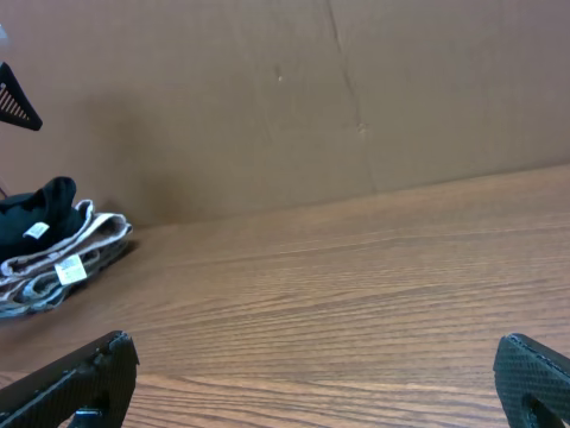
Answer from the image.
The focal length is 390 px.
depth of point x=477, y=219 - 0.463 m
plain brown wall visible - Yes
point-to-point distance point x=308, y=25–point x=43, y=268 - 0.553 m
